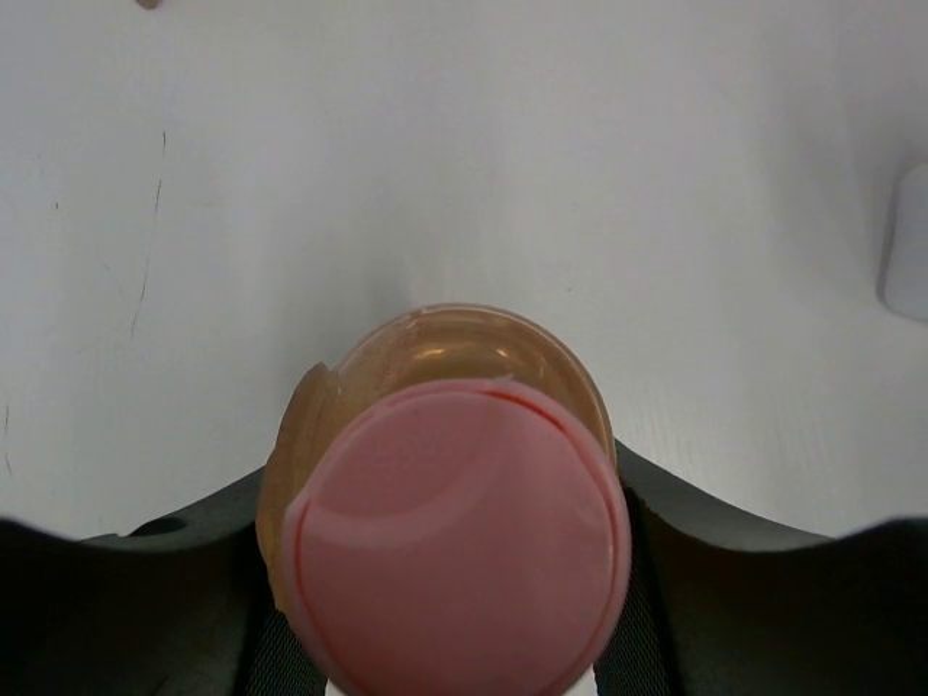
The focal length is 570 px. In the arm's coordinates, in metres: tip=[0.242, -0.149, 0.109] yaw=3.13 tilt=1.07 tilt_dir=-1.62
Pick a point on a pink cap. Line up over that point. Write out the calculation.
Pink cap: at (456, 551)
Where the gripper would land: (461, 419)
Gap right in the image: about -0.005 m
Gap up in the image: about -0.021 m
Image right, in the arm's axes = (cos(yaw), sin(yaw)) = (cos(3.13), sin(3.13)) = (-1.000, 0.012)
Image up, in the arm's axes = (-sin(yaw), cos(yaw)) = (-0.012, -1.000)
Move = gap right * image right + gap up * image up = -0.005 * (-1.000, 0.012) + (-0.021) * (-0.012, -1.000) = (0.005, 0.021) m
Target = tip + move = (0.242, -0.149) + (0.005, 0.021) = (0.247, -0.128) m
Distance to move = sqrt(0.005^2 + 0.021^2) = 0.022 m
Already lined up (within 0.02 m)? 0.022 >= 0.02, so no
